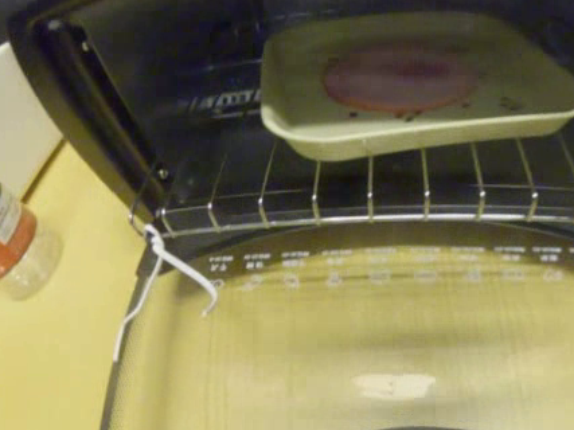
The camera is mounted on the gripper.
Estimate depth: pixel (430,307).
I'd estimate 0.199 m.
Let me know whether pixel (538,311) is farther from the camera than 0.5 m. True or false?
False
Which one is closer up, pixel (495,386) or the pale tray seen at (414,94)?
Going with pixel (495,386).
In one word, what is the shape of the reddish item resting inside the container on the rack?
Oval
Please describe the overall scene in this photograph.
The photo shows an open, dark appliance resembling a toaster oven, with a metal wire rack holding a pale tray that contains a reddish item. A white string or tie is fastened to the left corner of the rack, and the transparent door is lowered in front. A yellow surface is visible around the appliance, with a clear container bearing an orange-red band at the left edge.
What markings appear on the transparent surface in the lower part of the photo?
A row of small pale icons with printed characters above them runs across the surface.
